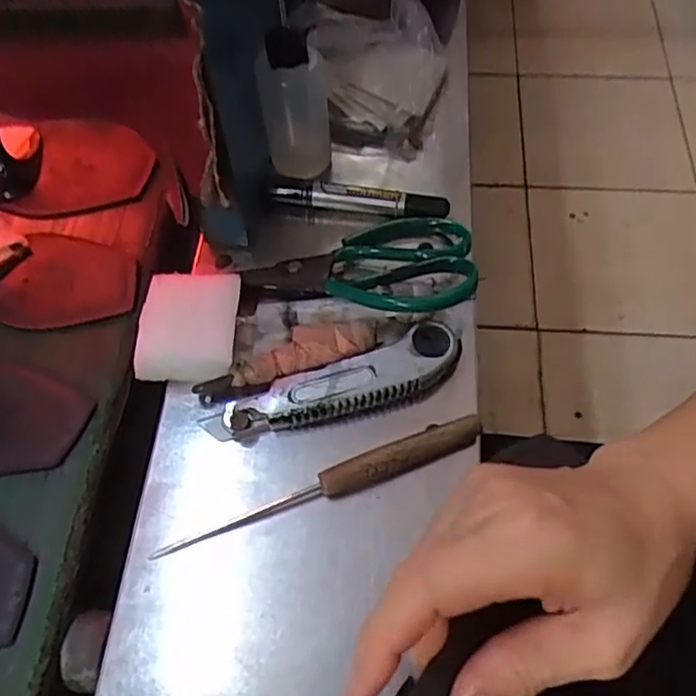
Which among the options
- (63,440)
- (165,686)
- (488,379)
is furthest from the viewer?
(488,379)

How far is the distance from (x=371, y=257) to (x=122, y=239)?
0.203 meters

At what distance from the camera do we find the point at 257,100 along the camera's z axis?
49.0 centimetres

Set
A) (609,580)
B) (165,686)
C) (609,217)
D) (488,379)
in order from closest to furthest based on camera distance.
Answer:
1. (609,580)
2. (165,686)
3. (488,379)
4. (609,217)

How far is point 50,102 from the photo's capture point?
36.9 centimetres

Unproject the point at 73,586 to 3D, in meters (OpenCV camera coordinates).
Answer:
(-0.159, 0.139, 0.382)

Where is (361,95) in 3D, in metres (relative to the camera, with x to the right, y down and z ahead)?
(0.011, -0.210, 0.548)

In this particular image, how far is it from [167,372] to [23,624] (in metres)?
0.162

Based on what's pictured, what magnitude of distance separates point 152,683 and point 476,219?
1345 mm

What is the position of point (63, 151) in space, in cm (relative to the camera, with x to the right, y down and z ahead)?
(-24.0, -16.6, 55.7)

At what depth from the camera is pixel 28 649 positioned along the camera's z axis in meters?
0.364

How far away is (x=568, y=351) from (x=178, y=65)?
3.879ft

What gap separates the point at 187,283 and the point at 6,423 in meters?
0.149

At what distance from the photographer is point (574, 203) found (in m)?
1.578

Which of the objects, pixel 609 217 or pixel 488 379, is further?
pixel 609 217

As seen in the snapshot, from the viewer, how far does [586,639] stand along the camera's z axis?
0.228 meters

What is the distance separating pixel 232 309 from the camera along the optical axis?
0.428 metres

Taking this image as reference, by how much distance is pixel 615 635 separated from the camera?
22.6 cm

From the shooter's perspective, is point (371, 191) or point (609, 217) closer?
point (371, 191)

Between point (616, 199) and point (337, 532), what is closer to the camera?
point (337, 532)

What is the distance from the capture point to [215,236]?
0.478m

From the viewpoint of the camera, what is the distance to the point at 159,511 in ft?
1.268

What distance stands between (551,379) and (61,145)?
107.2 cm
